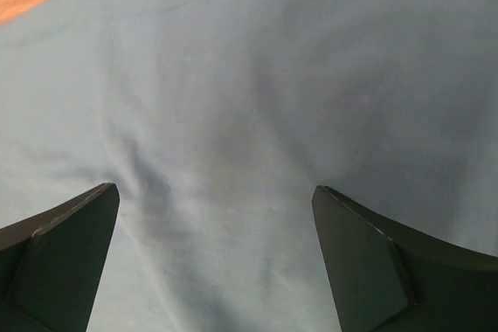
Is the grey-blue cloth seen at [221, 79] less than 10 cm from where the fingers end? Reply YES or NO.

YES

